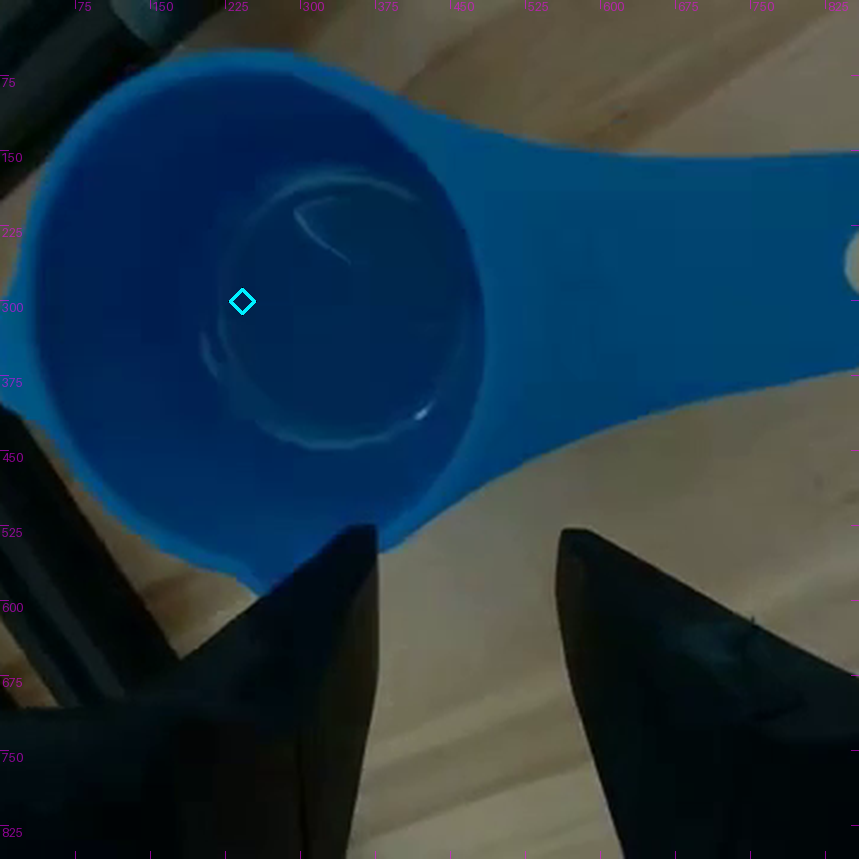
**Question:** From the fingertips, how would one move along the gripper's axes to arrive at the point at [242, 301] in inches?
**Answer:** 1.8 inches left, 1.1 inches up, 2.5 inches forward

